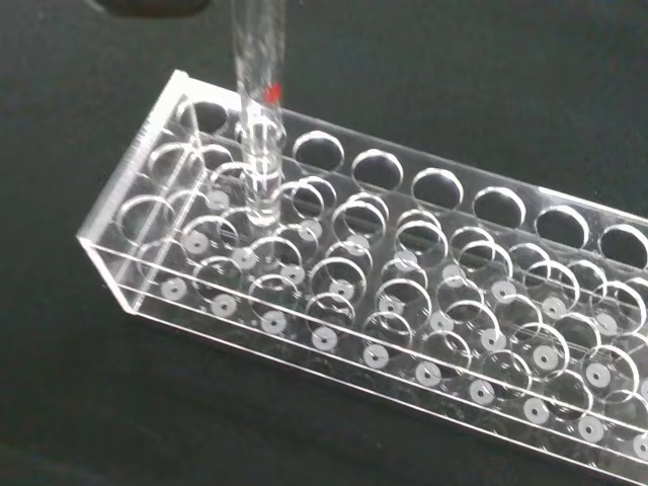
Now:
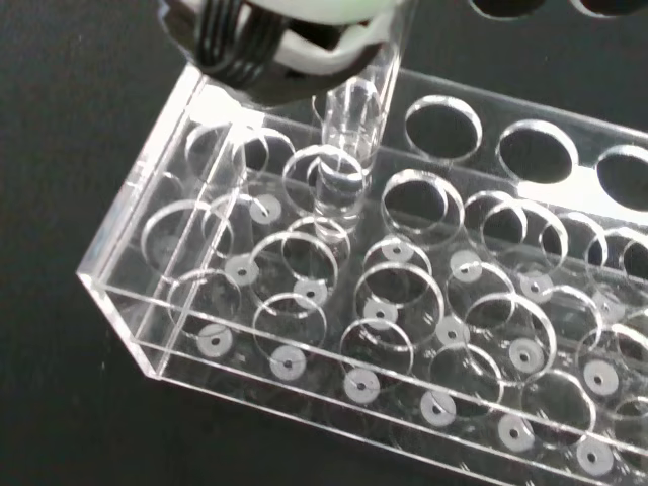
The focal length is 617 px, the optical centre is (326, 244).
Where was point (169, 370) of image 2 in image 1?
[142, 308]
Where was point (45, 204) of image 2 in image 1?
[60, 189]
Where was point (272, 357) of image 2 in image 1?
[213, 301]
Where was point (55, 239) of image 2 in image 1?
[67, 215]
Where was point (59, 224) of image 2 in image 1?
[70, 204]
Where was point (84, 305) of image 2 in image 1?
[86, 261]
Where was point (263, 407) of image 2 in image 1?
[206, 336]
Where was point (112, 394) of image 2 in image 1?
[103, 322]
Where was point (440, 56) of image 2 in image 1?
[363, 87]
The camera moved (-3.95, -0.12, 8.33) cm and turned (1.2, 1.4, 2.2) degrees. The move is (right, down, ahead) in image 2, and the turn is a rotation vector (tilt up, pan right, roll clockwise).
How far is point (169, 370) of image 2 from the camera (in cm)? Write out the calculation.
Match in image 1: (142, 308)
Lens distortion: small
Without the rotation = (142, 308) rotated by (-1.2, -1.4, -2.2) degrees = (128, 329)
Disparity in x = 128 − 169 = -41 px
Pixels from centre = 128 − 326 = -198 px
Depth = (focal length × move right − pixels from centre × move ahead) ÷ disparity = (617 × (-3.95) − (-198) × 8.33) ÷ (-41) = (-2437.15 − (-1649.34)) ÷ (-41) = -787.81 ÷ (-41) = 19.2 cm
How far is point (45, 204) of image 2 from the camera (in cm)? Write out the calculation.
Match in image 1: (60, 189)
Lens distortion: small
Without the rotation = (60, 189) rotated by (-1.2, -1.4, -2.2) degrees = (41, 212)
Disparity in y = 212 − 204 = 8 px, too small to triangulate
Estimated depth ≈ 21.7 cm
